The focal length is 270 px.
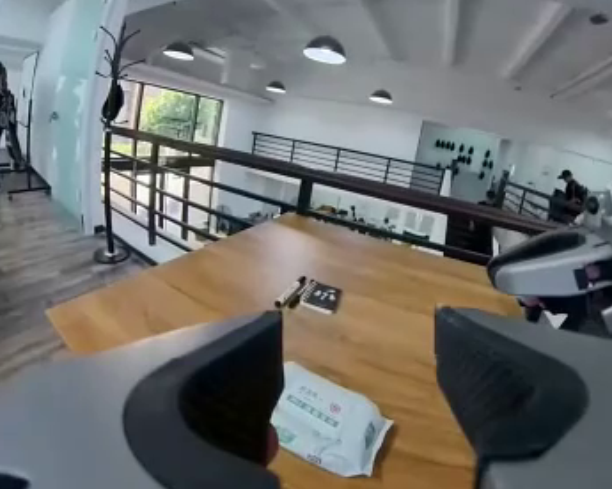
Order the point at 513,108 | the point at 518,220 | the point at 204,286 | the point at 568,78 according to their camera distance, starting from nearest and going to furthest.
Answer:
1. the point at 204,286
2. the point at 518,220
3. the point at 568,78
4. the point at 513,108

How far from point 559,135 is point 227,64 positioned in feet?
23.598

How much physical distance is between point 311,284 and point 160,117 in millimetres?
5761

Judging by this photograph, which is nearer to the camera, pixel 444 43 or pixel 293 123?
pixel 444 43

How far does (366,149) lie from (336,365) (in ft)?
20.207

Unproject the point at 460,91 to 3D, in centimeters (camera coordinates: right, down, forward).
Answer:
(323.9, -323.0, 446.0)

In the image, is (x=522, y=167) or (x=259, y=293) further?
(x=522, y=167)

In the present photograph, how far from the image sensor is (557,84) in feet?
10.182

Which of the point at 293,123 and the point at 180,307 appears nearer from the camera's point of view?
the point at 180,307

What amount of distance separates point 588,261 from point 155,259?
233.9cm

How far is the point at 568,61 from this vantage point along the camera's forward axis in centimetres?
234.7

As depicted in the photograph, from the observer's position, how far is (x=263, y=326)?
9.4 centimetres

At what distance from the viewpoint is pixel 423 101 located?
4891mm

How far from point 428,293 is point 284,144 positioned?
6.742 metres

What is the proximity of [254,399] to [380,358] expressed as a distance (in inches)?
19.40

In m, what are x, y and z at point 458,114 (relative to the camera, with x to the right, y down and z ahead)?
(3.213, -2.729, 4.632)

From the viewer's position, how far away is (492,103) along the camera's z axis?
423.6cm

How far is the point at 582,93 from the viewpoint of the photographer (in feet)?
9.631

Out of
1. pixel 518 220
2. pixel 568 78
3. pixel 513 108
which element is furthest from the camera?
pixel 513 108

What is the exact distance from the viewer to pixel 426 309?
26.80 inches

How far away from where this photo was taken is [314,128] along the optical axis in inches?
251.20

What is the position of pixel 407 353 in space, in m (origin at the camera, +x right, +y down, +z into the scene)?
(0.201, 0.236, 0.532)

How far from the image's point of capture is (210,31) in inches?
152.69
